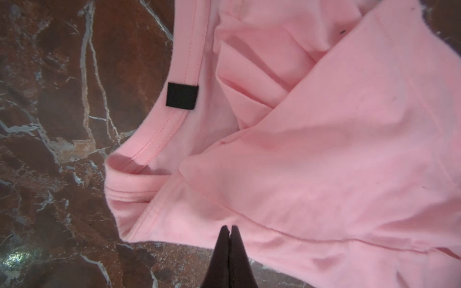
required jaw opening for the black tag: 2 centimeters
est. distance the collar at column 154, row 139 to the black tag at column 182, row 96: 4 centimeters
